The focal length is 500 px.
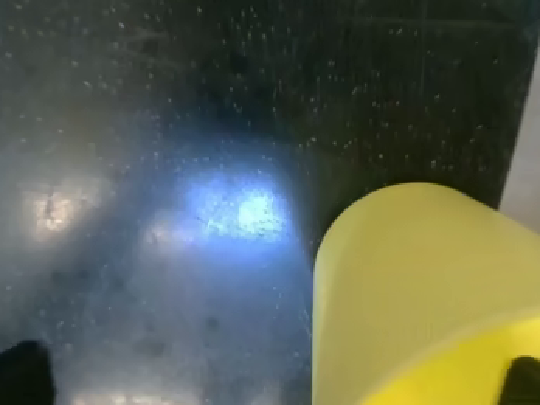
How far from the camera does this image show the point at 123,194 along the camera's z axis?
0.485 ft

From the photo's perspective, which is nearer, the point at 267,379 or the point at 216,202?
the point at 216,202

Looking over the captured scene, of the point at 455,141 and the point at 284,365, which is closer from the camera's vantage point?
the point at 455,141

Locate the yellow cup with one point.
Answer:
(446,304)

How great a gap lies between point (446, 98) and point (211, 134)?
0.220ft

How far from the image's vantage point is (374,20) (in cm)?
13.8

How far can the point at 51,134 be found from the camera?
14.0 cm

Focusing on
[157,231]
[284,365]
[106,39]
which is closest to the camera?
[106,39]

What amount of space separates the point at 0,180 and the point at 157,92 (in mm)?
53

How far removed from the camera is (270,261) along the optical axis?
0.521 feet

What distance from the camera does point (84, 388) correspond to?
0.553ft

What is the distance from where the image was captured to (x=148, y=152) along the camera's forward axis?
5.68 inches

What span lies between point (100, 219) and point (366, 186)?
0.266ft

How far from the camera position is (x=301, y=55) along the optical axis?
0.456 feet

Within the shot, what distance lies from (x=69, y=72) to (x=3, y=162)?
0.108 ft

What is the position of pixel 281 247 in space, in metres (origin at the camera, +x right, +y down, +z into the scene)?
(0.003, 0.014, 0.157)

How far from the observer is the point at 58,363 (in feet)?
0.540

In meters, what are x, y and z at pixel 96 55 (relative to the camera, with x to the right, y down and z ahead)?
(-0.046, -0.039, 0.134)
